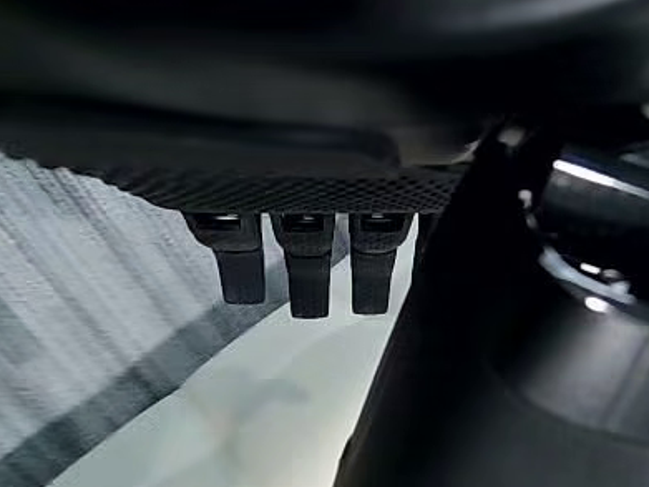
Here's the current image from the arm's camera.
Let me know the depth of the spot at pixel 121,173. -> 7.5 cm.
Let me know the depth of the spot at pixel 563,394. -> 4.8 cm.
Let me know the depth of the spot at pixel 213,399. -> 38.9 cm.
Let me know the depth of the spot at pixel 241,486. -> 32.4 cm.
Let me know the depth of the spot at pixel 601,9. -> 4.4 cm.
